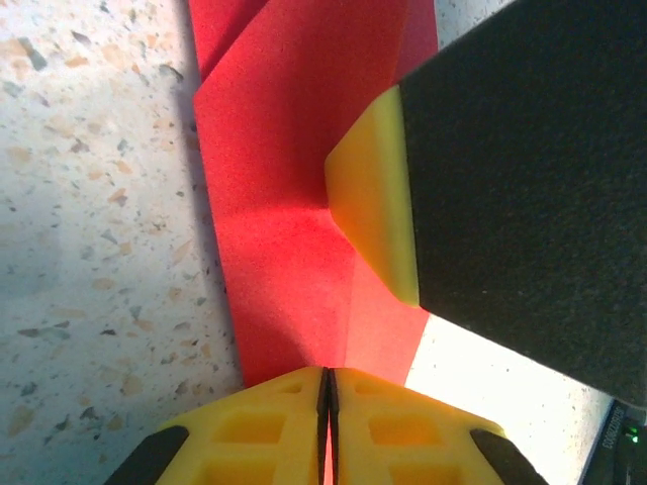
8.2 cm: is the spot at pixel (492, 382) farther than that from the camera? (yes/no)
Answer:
Yes.
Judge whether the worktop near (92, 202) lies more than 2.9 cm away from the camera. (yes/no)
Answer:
Yes.
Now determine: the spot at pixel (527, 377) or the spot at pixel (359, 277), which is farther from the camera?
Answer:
The spot at pixel (527, 377).
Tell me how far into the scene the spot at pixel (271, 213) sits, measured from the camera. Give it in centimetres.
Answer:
8.9 cm.
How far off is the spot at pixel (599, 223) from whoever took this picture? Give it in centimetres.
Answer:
4.6 cm.
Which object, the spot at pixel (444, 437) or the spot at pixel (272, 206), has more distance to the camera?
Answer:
The spot at pixel (272, 206).
